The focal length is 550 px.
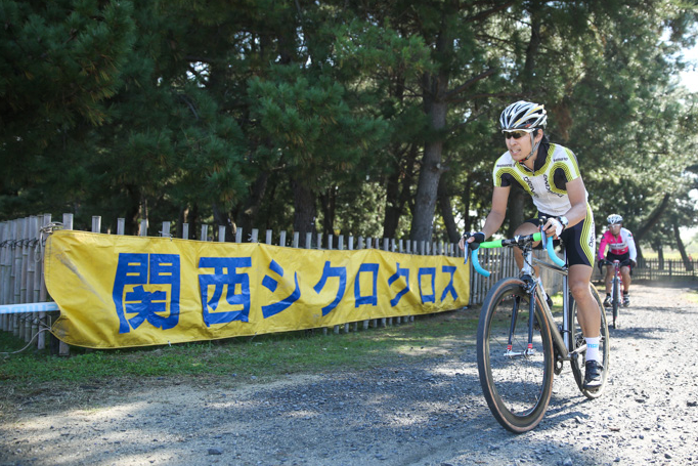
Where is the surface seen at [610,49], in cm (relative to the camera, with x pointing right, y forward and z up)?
(757, 1600, 531)

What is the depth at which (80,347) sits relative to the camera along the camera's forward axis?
6539mm

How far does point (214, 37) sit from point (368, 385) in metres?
9.65

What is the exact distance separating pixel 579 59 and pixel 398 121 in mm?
5839

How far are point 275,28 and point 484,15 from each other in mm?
5816

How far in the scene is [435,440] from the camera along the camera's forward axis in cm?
358

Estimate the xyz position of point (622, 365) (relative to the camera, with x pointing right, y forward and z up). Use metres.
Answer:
(3.15, 6.35, -1.52)

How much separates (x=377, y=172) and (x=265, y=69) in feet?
19.8

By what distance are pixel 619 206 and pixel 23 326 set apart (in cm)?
4344

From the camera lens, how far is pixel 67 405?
4342 millimetres

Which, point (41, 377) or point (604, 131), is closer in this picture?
point (41, 377)

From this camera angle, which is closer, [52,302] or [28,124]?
[52,302]

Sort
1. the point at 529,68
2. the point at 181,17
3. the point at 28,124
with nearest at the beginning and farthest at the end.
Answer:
the point at 28,124, the point at 181,17, the point at 529,68

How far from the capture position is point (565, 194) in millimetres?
4398

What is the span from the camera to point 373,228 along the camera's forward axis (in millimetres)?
38136

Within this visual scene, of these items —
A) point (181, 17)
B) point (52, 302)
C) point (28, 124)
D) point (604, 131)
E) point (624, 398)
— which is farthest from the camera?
point (604, 131)

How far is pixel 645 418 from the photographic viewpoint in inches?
165

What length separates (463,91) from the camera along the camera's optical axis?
1491 cm

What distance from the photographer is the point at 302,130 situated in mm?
8580

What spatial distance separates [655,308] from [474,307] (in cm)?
505

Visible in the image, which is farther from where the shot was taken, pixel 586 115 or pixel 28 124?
pixel 586 115

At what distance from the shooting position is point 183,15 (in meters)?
11.1

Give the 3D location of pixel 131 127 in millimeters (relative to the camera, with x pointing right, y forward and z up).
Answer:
(-3909, 9876, 1894)
